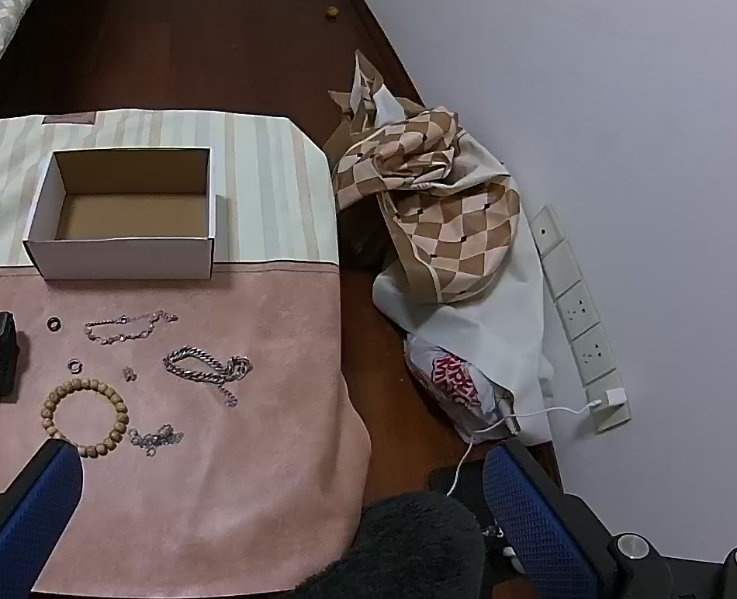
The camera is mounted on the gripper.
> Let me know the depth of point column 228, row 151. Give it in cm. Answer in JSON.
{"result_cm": 55.1}
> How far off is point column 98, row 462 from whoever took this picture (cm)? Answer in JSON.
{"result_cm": 34.5}
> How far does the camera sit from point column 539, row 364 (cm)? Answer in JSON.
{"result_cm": 84.9}
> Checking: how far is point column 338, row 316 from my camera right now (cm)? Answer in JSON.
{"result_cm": 49.4}
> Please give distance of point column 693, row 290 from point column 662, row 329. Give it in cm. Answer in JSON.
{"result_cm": 8.6}
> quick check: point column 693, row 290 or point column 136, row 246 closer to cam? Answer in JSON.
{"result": "point column 136, row 246"}
